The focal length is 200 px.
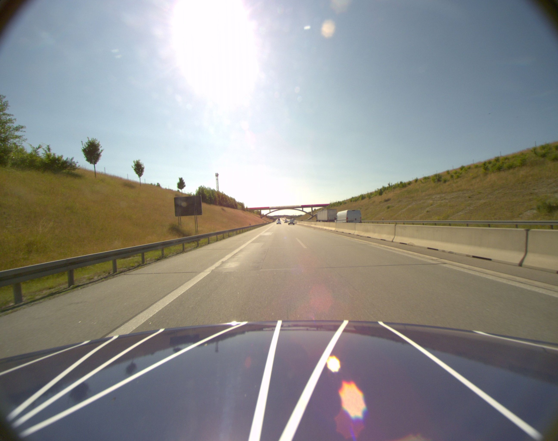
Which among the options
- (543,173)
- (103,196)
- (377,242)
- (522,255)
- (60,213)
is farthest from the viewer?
(543,173)

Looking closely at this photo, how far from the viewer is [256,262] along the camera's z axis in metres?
7.88

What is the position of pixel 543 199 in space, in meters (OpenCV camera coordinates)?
(27.99, -2.49, 20.84)

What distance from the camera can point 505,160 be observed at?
3502cm

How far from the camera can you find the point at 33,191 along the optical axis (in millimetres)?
13953

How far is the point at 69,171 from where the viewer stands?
860 inches

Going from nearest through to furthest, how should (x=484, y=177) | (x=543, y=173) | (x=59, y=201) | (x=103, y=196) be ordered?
1. (x=59, y=201)
2. (x=103, y=196)
3. (x=543, y=173)
4. (x=484, y=177)

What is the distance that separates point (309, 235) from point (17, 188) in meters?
21.8

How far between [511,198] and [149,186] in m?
57.6

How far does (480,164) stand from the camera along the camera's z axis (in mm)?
40130

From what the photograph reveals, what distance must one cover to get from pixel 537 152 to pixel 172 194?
220 feet

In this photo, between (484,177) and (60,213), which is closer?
(60,213)

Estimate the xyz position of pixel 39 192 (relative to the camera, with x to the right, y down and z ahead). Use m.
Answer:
(-17.97, -2.24, 14.65)

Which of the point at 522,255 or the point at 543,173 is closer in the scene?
the point at 522,255

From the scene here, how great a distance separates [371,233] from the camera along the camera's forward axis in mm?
14337

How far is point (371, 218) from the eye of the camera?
23218 mm

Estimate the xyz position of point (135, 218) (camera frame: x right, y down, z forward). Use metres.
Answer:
(-14.03, -0.43, 18.97)

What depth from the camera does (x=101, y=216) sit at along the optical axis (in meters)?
15.0

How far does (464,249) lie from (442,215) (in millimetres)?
30372

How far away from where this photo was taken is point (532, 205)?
2098 cm

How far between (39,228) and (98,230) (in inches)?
103

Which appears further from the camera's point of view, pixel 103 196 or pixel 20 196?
pixel 103 196

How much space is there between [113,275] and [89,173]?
1185 inches
